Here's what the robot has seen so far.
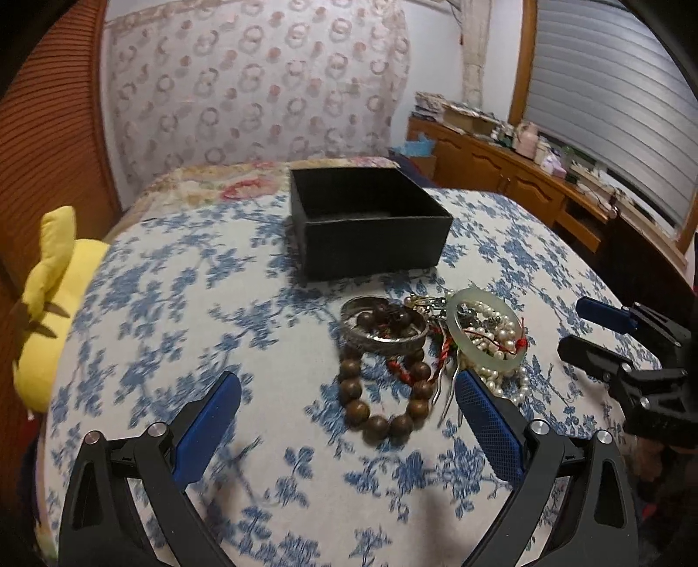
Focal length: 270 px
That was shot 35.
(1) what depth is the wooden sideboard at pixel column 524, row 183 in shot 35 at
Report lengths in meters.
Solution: about 1.139 meters
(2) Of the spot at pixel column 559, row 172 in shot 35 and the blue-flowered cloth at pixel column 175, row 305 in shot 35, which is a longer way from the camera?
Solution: the spot at pixel column 559, row 172 in shot 35
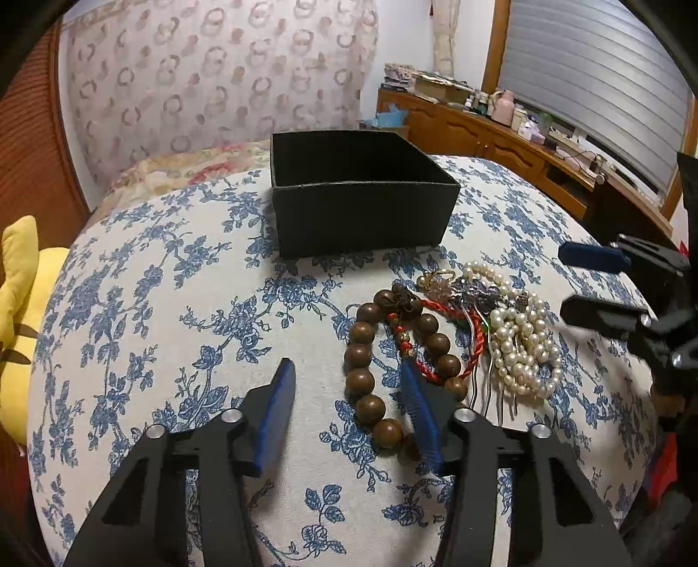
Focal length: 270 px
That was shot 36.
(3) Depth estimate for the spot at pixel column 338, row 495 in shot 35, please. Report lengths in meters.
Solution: about 0.112 meters
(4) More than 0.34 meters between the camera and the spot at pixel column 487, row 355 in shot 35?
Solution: no
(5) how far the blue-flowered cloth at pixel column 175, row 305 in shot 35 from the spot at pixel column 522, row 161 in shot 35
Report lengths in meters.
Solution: about 1.679 meters
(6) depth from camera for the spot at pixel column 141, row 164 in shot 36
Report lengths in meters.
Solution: about 0.857 meters
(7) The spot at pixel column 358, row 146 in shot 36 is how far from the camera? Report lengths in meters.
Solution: about 0.245 meters
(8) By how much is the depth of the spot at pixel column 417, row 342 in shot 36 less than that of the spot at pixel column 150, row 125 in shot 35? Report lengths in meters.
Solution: 1.084 meters
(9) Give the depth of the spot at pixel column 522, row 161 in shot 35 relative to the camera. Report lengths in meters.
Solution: about 1.148 meters
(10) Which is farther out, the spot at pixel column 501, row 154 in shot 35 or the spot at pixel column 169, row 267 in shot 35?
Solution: the spot at pixel column 501, row 154 in shot 35
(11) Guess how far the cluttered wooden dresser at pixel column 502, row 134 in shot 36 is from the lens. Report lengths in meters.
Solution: about 1.062 meters
